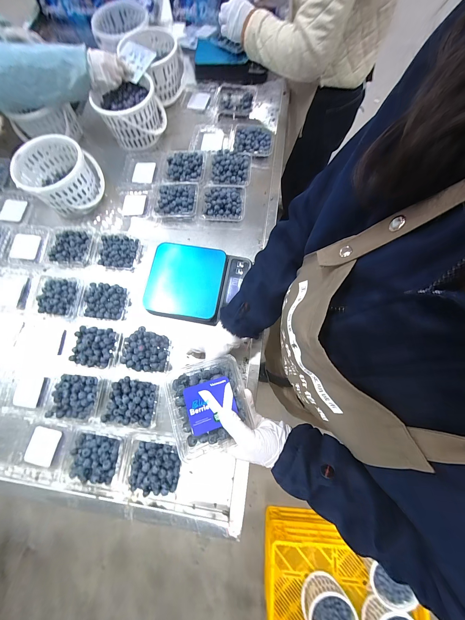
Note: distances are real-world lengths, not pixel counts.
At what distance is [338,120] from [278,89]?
238mm

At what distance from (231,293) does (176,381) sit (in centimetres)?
28.6

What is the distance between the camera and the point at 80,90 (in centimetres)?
62.5

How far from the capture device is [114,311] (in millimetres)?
587

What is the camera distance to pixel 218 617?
1.088 m

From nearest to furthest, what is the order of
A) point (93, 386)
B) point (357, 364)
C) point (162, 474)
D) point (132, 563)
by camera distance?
point (357, 364) → point (162, 474) → point (93, 386) → point (132, 563)

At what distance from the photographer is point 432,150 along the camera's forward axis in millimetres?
134

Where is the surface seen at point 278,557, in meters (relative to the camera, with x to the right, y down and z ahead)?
(0.205, 1.113, 1.041)

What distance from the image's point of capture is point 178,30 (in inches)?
36.82

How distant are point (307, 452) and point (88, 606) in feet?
5.680

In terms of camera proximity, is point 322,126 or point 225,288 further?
point 322,126

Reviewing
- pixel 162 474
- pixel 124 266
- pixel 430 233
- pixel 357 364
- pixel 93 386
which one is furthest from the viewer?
pixel 124 266

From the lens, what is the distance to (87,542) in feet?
3.987

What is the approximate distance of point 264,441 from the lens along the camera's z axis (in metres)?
0.313

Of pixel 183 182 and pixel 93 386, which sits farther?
pixel 183 182

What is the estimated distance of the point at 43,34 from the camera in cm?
85.8

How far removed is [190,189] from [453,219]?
0.641 m

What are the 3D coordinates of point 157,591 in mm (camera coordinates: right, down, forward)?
(-352, 1331, 1095)

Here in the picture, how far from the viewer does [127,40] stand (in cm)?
71.0

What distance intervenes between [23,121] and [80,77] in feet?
0.762

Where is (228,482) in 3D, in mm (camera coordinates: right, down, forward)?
(-8, 381, 511)

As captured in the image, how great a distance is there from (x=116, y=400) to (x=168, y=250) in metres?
0.372

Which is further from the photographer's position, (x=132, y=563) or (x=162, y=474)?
(x=132, y=563)
